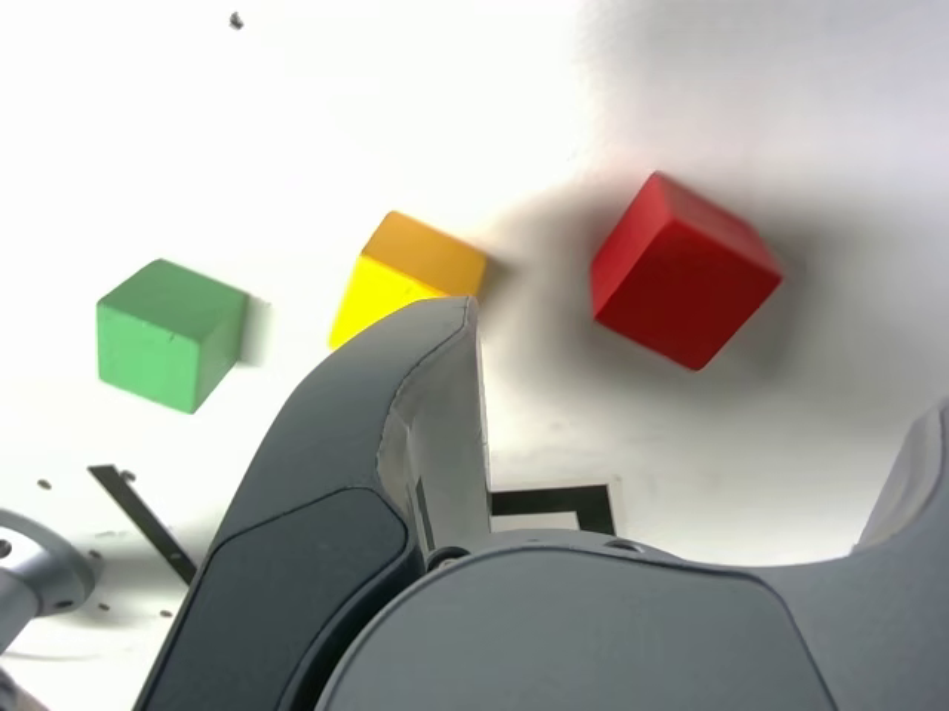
How far is the red cube @ (682, 268) to the green cube @ (168, 331)? Roughly is fine.
Answer: About 18 cm
Would the green cube @ (168, 331) make it through a 4 cm-wide passage? Yes or no?
Answer: No
At what distance from the camera does the yellow cube @ (408, 274) appear? Roughly is fine.
Answer: About 18 cm
